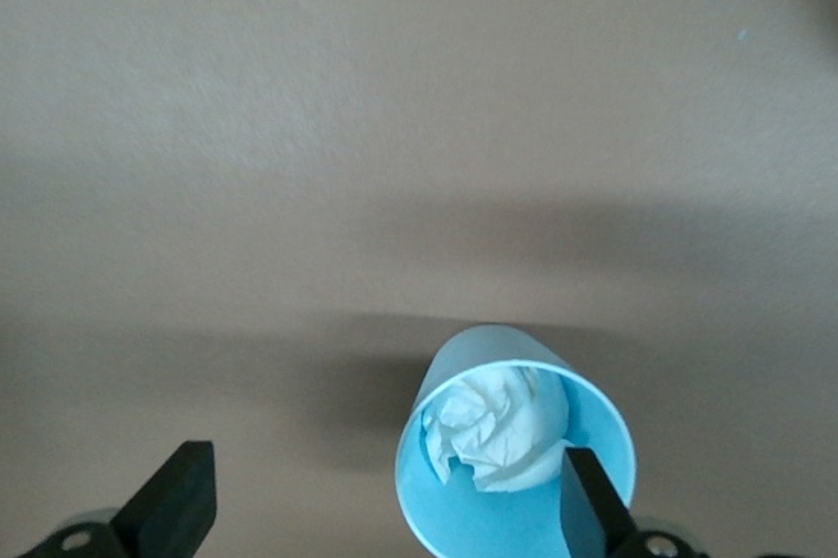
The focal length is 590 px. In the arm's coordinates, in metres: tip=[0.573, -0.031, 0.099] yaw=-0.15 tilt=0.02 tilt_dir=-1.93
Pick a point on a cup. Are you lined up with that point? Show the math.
Cup: at (498, 537)
Spot straight below the gripper: (404, 368)
Gap right in the picture ≈ 0.033 m
Gap up in the picture ≈ -0.040 m
Picture right, in the arm's axes = (cos(yaw), sin(yaw)) = (cos(-0.15), sin(-0.15)) = (0.989, -0.149)
Picture up, in the arm's axes = (-sin(yaw), cos(yaw)) = (0.149, 0.989)
Move = gap right · picture right + gap up · picture up = 0.033 · (0.989, -0.149) + (-0.040) · (0.149, 0.989) = (0.027, -0.044) m
Target = tip + move = (0.573, -0.031) + (0.027, -0.044) = (0.600, -0.075) m
Distance to move = √(0.027² + (-0.044)²) = 0.052 m
Lined up (within 0.02 m)? 0.052 ≥ 0.02, so no
